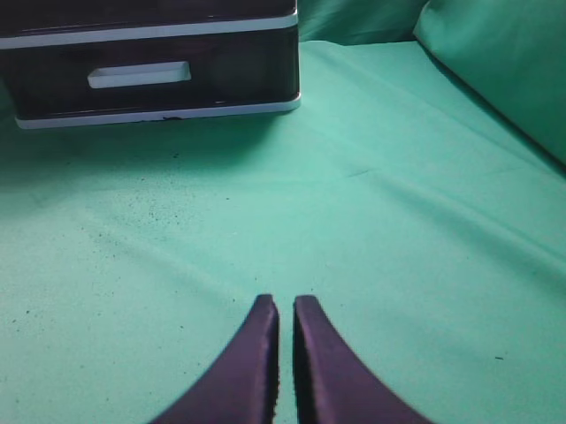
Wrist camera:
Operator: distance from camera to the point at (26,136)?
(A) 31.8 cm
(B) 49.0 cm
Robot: B
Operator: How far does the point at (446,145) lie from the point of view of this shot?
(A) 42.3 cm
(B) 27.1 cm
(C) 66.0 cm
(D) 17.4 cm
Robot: A
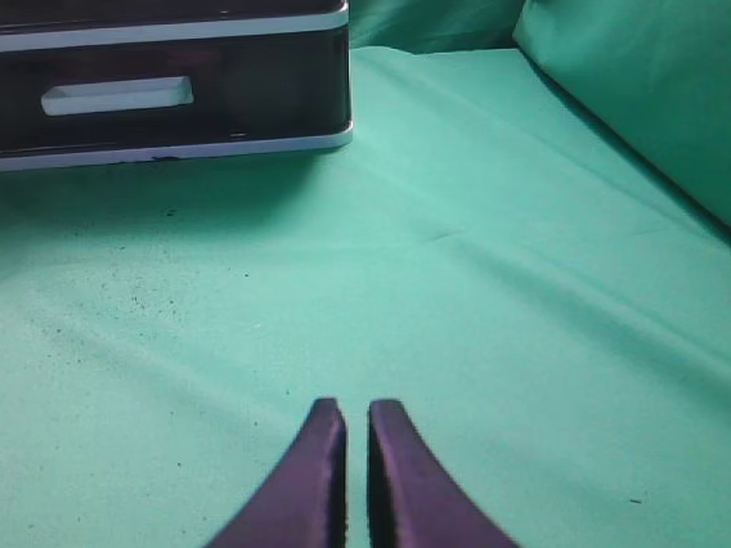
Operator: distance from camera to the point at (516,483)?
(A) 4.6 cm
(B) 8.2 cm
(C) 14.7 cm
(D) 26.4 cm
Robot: D
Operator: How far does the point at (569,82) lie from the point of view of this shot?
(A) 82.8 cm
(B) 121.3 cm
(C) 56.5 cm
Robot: C
